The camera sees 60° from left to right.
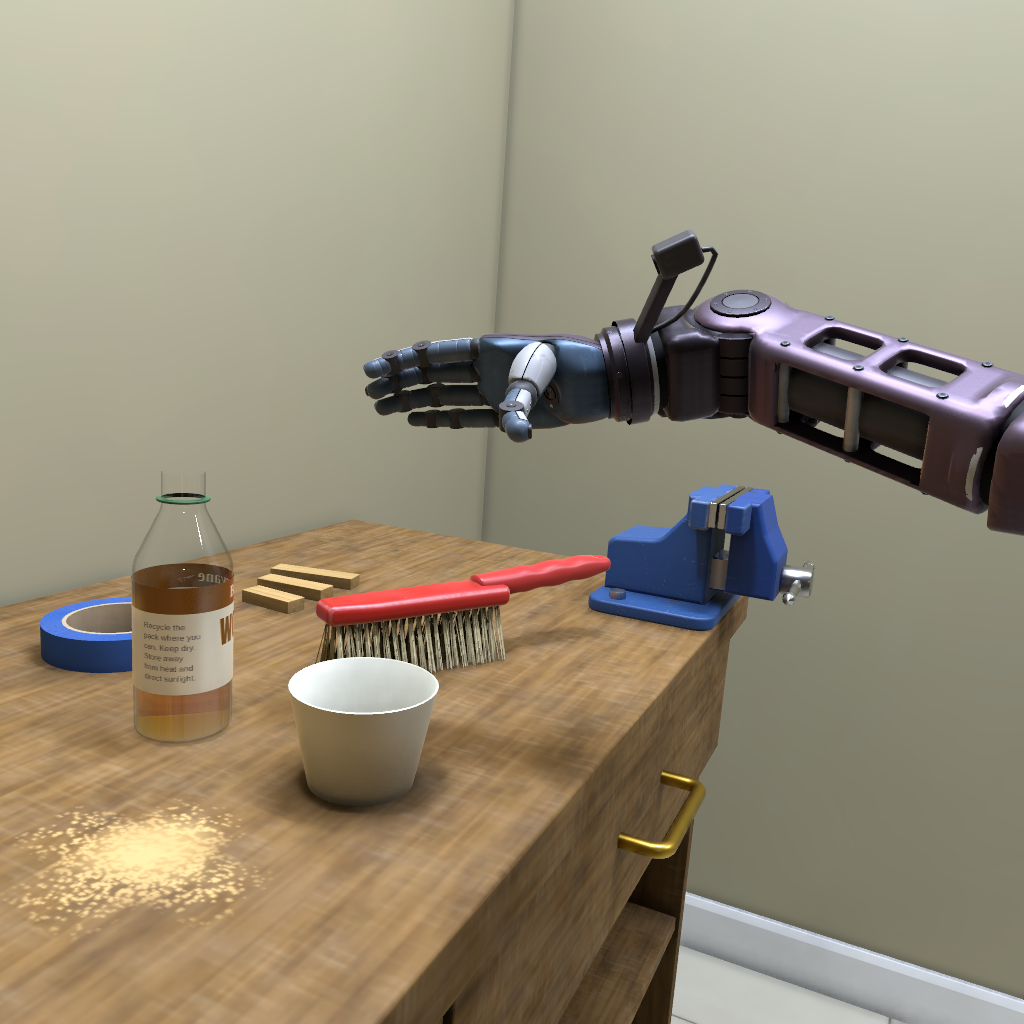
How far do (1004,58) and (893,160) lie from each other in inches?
7.20

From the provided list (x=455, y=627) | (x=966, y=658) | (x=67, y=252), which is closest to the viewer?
(x=455, y=627)

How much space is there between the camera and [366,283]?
1.244 m

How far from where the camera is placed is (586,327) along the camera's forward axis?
1.546m

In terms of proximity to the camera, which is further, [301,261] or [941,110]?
[941,110]

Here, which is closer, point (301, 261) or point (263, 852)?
point (263, 852)

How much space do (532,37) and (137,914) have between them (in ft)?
4.972

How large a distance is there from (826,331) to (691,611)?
413 mm

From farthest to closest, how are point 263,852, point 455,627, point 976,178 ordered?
point 976,178, point 455,627, point 263,852

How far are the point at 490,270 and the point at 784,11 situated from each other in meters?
0.608

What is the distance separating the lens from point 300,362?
44.80 inches

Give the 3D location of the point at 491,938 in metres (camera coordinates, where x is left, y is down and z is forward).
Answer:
(0.010, 0.210, 0.434)

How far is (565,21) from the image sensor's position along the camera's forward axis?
1.488 m

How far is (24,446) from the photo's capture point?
803 mm

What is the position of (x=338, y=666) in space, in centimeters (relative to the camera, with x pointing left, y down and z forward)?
(10.8, 9.6, 54.6)

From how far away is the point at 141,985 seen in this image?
349mm

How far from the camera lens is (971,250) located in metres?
1.282

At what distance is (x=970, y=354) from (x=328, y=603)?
3.540 ft

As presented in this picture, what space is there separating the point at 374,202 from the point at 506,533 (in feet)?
2.196

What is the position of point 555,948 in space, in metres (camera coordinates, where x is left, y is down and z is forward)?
(-0.028, 0.281, 0.567)

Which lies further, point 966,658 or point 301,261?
point 966,658

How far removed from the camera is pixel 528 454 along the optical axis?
162.8 centimetres

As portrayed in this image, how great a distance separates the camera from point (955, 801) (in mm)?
1396
